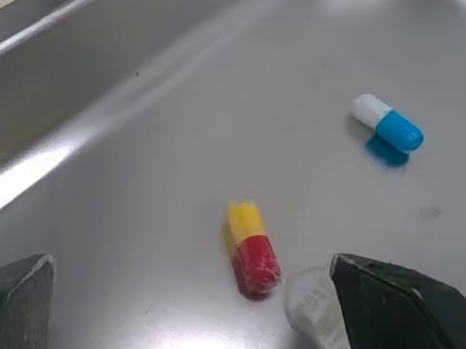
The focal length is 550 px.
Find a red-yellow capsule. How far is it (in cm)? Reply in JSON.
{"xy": [256, 269], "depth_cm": 11.7}
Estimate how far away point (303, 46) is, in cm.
16.5
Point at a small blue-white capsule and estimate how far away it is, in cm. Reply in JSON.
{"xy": [392, 128], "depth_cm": 14.1}
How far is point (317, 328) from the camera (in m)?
0.113
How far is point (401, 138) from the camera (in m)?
0.140
